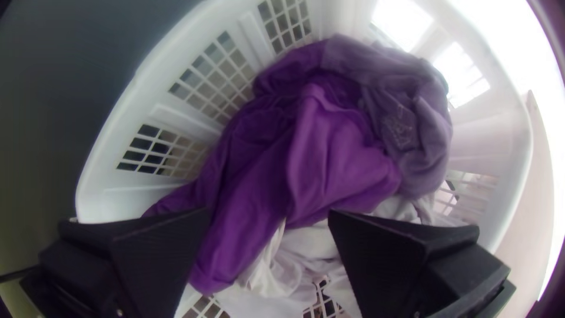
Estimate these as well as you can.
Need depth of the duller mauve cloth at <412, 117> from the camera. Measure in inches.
Approximately 8.2 inches.
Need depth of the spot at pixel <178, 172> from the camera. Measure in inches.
Approximately 12.4 inches.
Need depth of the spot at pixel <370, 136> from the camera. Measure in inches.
Approximately 9.5 inches.
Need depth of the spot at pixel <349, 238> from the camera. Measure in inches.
Approximately 3.3 inches.
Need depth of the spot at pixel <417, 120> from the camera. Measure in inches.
Approximately 8.0 inches.
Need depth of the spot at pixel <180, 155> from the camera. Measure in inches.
Approximately 11.6 inches.
